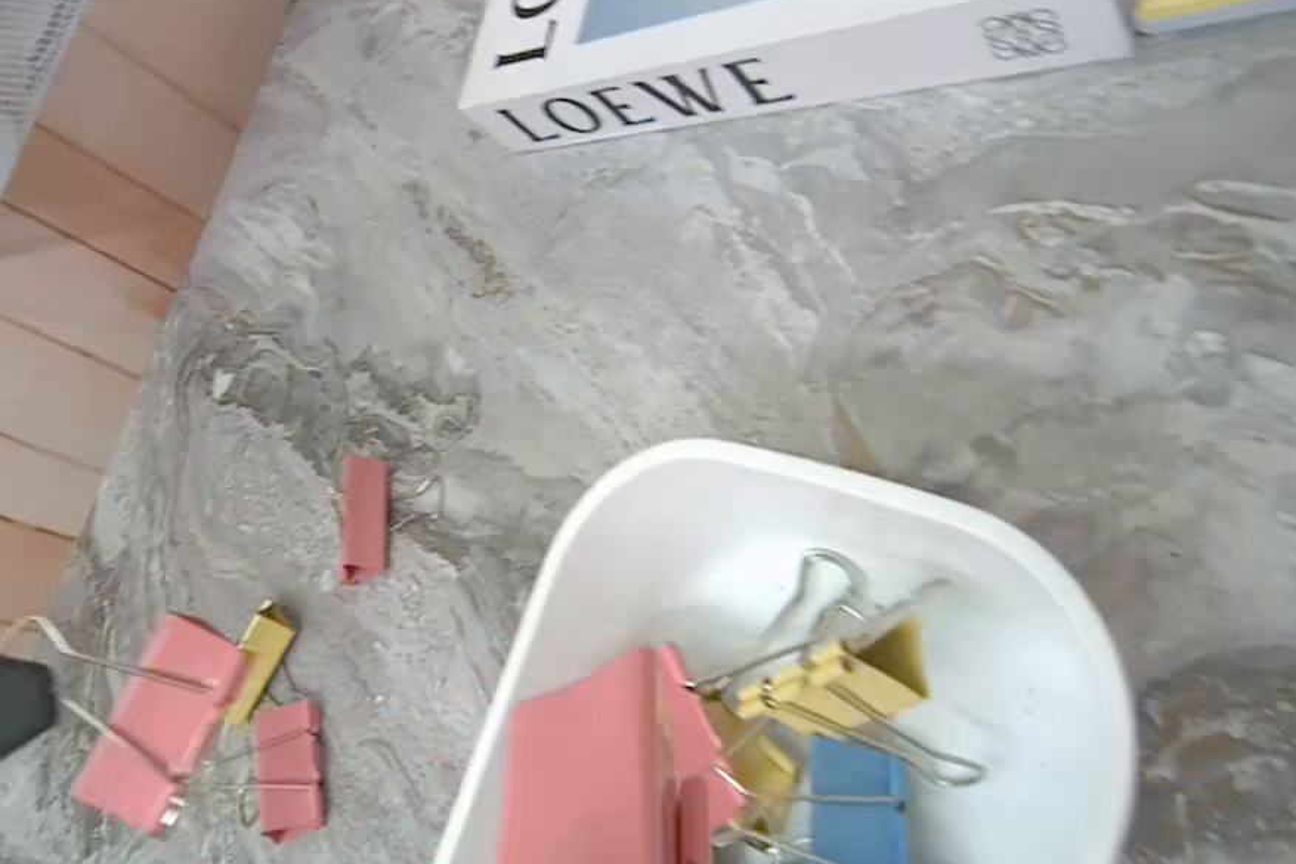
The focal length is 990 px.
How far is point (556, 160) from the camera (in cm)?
47.0
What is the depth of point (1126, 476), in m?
0.274
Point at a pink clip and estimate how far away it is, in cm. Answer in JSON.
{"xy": [367, 480], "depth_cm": 45.5}
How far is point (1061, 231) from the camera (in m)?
0.307
